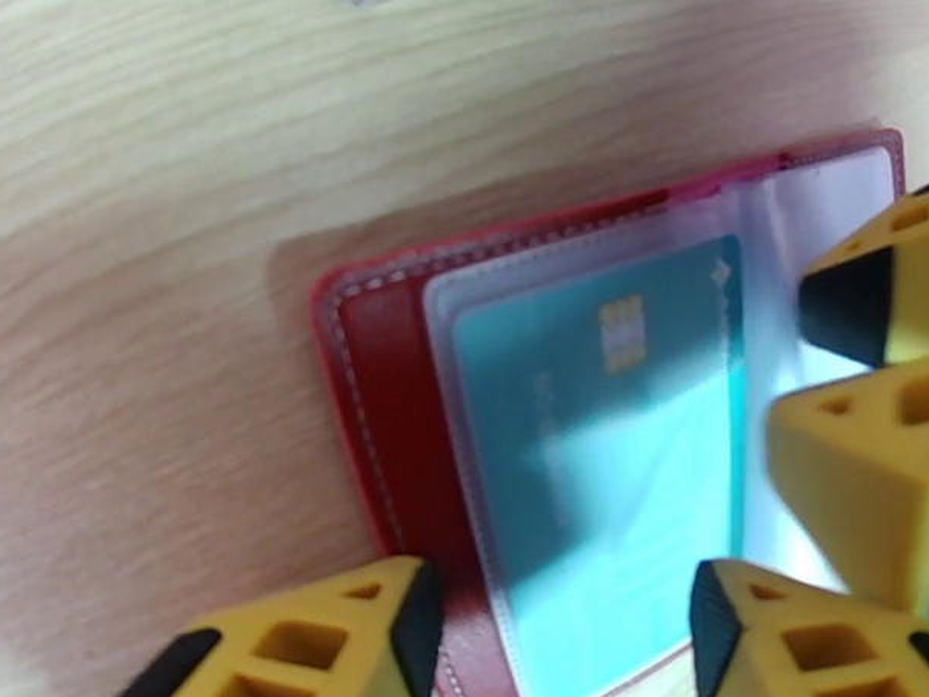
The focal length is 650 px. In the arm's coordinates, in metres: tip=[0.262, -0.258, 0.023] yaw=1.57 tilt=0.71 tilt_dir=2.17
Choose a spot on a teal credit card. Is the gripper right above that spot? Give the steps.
Teal credit card: pixel (602, 380)
Spot straight below the gripper: (529, 556)
Offset right in the picture ≈ 0.013 m
Offset up in the picture ≈ 0.029 m
Picture right, in the arm's axes = (cos(yaw), sin(yaw)) = (cos(1.57), sin(1.57)) = (0.001, 1.000)
Picture up, in the arm's axes = (-sin(yaw), cos(yaw)) = (-1.000, 0.001)
Move = offset right × picture right + offset up × picture up = 0.013 × (0.001, 1.000) + 0.029 × (-1.000, 0.001) = (-0.029, 0.013) m
Goal = tip + move = (0.262, -0.258) + (-0.029, 0.013) = (0.233, -0.245) m
Length of the move = √((-0.029)² + 0.013²) = 0.032 m
Lined up (within 0.02 m)? 0.032 ≥ 0.02, so no
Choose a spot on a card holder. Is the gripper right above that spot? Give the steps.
Card holder: pixel (423, 328)
Spot straight below the gripper: (529, 556)
Offset right in the picture ≈ -0.016 m
Offset up in the picture ≈ 0.040 m
Picture right, in the arm's axes = (cos(yaw), sin(yaw)) = (cos(1.57), sin(1.57)) = (0.001, 1.000)
Picture up, in the arm's axes = (-sin(yaw), cos(yaw)) = (-1.000, 0.001)
Move = offset right × picture right + offset up × picture up = -0.016 × (0.001, 1.000) + 0.040 × (-1.000, 0.001) = (-0.040, -0.016) m
Goal = tip + move = (0.262, -0.258) + (-0.040, -0.016) = (0.222, -0.274) m
Length of the move = √((-0.040)² + (-0.016)²) = 0.043 m
Lined up (within 0.02 m)? 0.043 ≥ 0.02, so no
